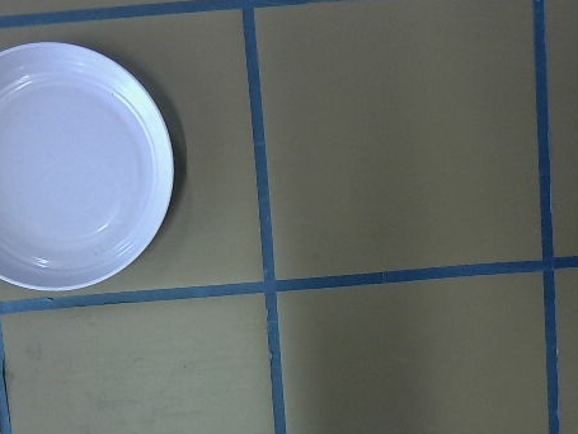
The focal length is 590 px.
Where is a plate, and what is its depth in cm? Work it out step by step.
Position in the image: (52, 150)
Edges: (50, 43), (50, 289)
Span in pixels = 289 − 43 = 246 px
Physical span ≈ 19.9 cm
Distance from the camera = focal length × physical span / span in pixels = 590 × 19.9 / 246 = 47.7 cm
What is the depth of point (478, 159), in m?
0.499
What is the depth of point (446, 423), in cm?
51.5
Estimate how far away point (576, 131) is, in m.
0.498
